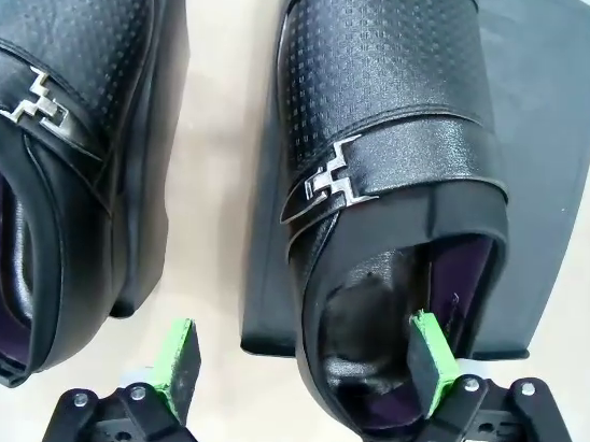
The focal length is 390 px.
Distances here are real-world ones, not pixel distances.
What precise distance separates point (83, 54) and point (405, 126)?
126 mm

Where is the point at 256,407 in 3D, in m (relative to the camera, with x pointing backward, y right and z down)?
(-0.290, -0.031, 0.151)

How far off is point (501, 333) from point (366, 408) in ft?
0.46

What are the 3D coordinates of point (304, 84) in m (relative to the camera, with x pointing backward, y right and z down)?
(-0.141, 0.004, -0.052)

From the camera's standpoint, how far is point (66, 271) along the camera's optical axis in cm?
13.6

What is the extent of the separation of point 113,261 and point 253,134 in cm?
14.2

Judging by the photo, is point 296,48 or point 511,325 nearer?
point 296,48

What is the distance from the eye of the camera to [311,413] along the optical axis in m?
0.29

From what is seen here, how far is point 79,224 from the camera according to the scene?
141 mm

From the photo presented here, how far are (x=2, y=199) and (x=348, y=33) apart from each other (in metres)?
0.18

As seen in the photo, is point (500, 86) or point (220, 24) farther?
point (220, 24)

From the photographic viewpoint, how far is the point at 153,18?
16.6 cm

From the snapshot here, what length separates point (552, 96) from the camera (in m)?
0.19

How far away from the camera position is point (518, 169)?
8.06 inches

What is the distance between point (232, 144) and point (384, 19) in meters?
0.17

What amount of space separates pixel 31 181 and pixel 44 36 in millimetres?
58

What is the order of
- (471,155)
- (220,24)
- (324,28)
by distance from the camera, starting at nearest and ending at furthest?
(471,155) < (324,28) < (220,24)

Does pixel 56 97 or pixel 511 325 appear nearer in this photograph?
pixel 56 97

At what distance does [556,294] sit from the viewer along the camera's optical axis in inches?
12.07

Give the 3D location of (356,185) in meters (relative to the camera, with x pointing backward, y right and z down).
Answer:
(-0.120, 0.019, -0.011)

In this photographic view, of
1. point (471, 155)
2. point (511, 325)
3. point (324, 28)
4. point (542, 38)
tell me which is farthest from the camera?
point (511, 325)

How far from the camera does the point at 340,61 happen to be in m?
0.13

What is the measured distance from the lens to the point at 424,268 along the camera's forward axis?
17.3 centimetres
